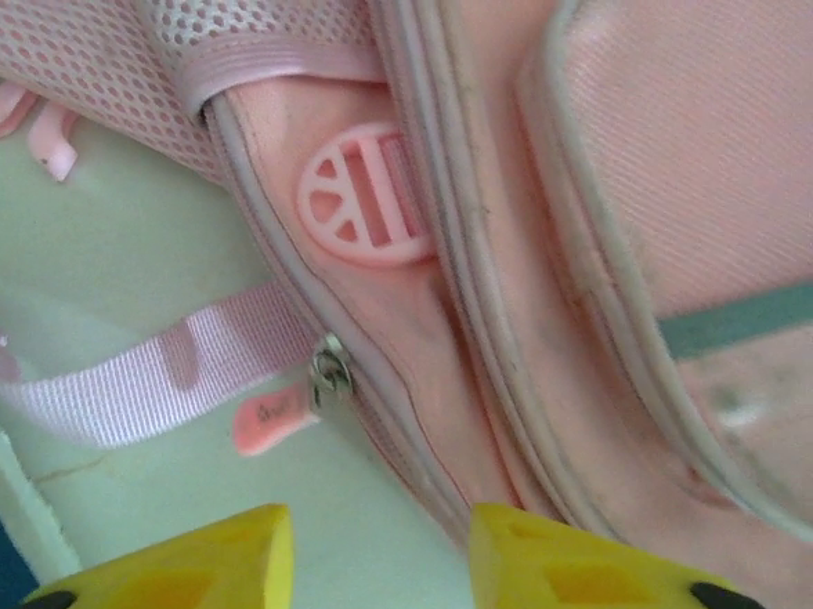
After flipping this image so top swaps with bottom, is the zip slider at (267, 420) on the left or right? Return JSON.
Answer:
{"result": "left"}
Would the zip slider at (267, 420) be cut away before the middle if you cropped the photo bit by bit from its right side? Return JSON.
Answer:
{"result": "no"}
